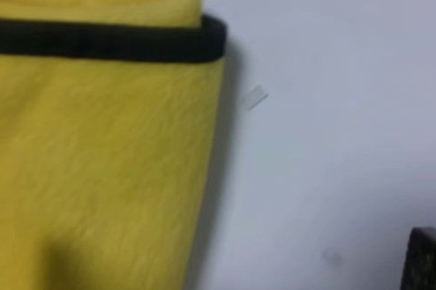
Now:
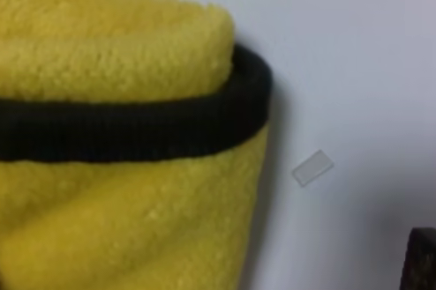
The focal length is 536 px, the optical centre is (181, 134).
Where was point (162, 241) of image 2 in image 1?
[152, 137]
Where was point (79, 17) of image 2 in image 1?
[101, 5]
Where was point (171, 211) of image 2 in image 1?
[157, 118]
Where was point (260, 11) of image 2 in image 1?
[209, 2]
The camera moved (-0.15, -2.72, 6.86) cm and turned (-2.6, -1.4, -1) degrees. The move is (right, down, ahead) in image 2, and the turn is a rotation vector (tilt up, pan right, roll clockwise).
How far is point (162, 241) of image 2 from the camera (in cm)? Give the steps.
Match in image 1: (152, 137)
Lens distortion: small
Without the rotation = (152, 137) rotated by (2.6, 1.4, 1) degrees = (165, 112)
Disparity in y = 112 - 241 = -129 px
Pixels from centre = 112 - 134 = -22 px
Depth = (focal length × move down - pixels from centre × move ahead) / disparity = (536 × (-2.72) - (-22) × 6.86) / (-129) = (-1457.92 - (-150.92)) / (-129) = -1307 / (-129) = 10.1 cm
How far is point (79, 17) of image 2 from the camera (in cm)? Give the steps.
Match in image 1: (101, 5)
Lens distortion: small
Without the rotation = (101, 5) rotated by (2.6, 1.4, 1) degrees = (116, -22)
Disparity in y = -22 - 17 = -39 px
Pixels from centre = -22 - 134 = -156 px
Depth = (focal length × move down - pixels from centre × move ahead) / disparity = (536 × (-2.72) - (-156) × 6.86) / (-39) = (-1457.92 - (-1070.16)) / (-39) = -387.76 / (-39) = 9.9 cm
